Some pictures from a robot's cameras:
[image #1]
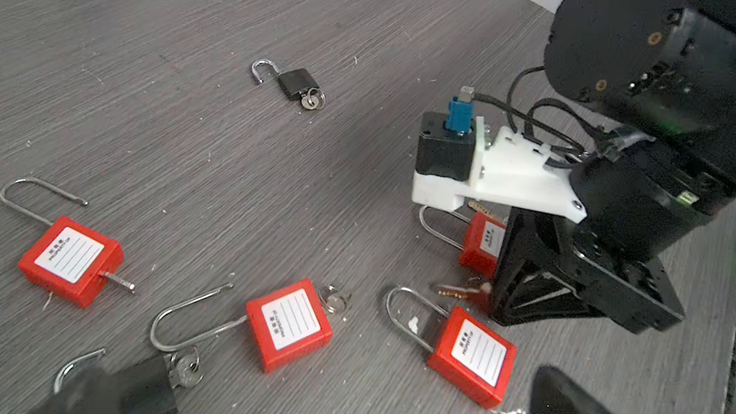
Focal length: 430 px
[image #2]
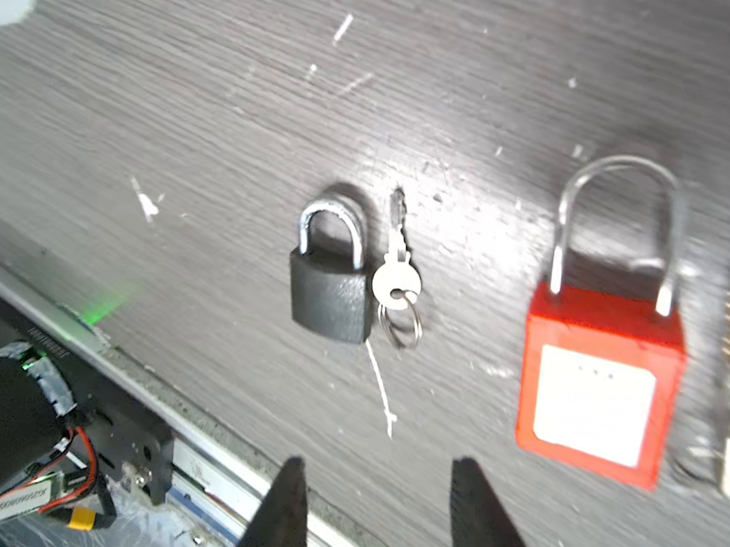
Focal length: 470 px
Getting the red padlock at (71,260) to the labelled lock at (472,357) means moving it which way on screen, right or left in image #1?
right

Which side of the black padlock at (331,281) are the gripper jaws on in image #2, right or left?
right

